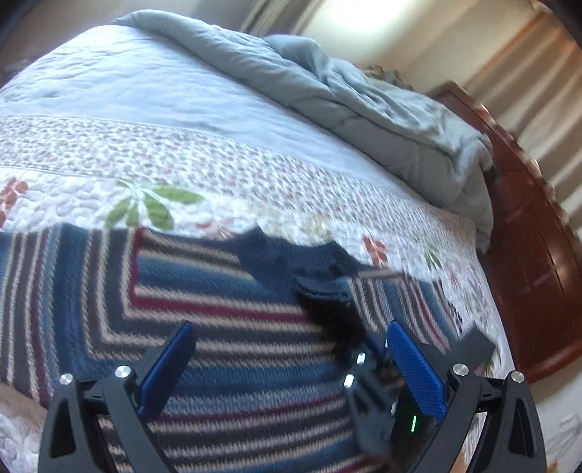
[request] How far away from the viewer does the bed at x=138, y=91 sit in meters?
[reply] I'd say 0.387 meters.
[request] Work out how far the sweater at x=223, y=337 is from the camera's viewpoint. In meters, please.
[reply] That's 0.198 meters.
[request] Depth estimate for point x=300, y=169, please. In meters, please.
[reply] Maybe 0.466 meters.
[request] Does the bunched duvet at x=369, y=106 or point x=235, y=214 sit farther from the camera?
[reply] That's the bunched duvet at x=369, y=106.
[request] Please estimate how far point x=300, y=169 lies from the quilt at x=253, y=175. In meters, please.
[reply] The distance is about 0.121 meters.
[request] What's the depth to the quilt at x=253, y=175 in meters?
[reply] 0.384 meters.
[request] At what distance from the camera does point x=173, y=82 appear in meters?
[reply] Its depth is about 0.470 meters.
